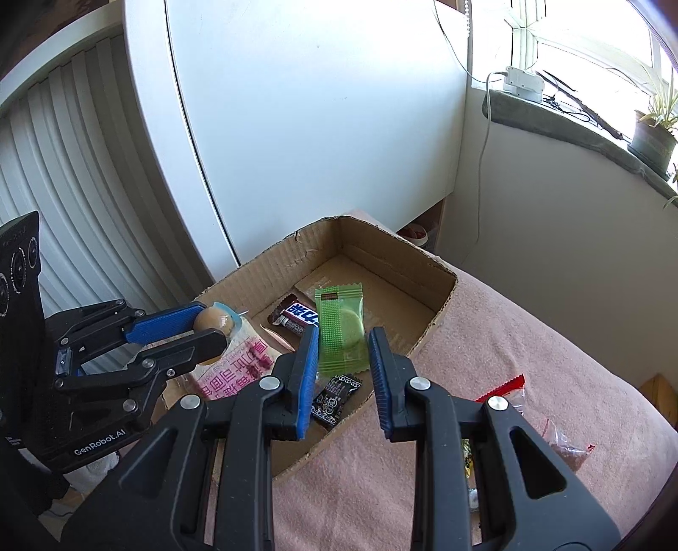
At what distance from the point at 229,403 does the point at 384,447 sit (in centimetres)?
16.5

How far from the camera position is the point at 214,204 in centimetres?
26.6

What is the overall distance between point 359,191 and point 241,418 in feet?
1.348

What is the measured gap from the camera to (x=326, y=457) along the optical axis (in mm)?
173

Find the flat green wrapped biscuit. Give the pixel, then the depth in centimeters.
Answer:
[341, 329], 12.2 centimeters

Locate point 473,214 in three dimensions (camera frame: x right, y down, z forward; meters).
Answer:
(0.380, -0.153, 0.661)

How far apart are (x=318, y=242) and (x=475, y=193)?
533 millimetres

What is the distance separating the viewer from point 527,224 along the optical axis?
0.535m

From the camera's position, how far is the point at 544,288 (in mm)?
561

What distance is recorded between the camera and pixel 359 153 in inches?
14.98

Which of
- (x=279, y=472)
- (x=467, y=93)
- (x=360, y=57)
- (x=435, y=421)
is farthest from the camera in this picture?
(x=467, y=93)

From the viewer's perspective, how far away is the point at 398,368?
9.1 centimetres

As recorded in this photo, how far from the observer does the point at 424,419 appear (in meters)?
0.065

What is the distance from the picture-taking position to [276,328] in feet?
0.863

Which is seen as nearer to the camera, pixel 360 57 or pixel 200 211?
pixel 200 211

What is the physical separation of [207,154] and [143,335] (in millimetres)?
189

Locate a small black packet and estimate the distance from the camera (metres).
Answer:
[335, 396], 0.201 metres

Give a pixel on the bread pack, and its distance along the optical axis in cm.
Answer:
[229,371], 19.2 cm

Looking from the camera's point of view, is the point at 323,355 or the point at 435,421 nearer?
the point at 435,421

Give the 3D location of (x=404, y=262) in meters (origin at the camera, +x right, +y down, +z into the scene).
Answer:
(0.068, -0.006, 0.269)
